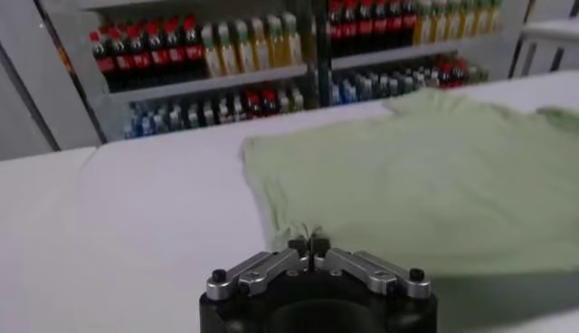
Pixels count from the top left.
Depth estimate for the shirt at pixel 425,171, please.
About 0.47 metres
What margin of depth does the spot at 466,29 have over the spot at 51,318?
About 1.09 metres
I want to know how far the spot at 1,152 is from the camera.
About 1.88 metres
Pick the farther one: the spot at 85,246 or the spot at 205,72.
The spot at 205,72
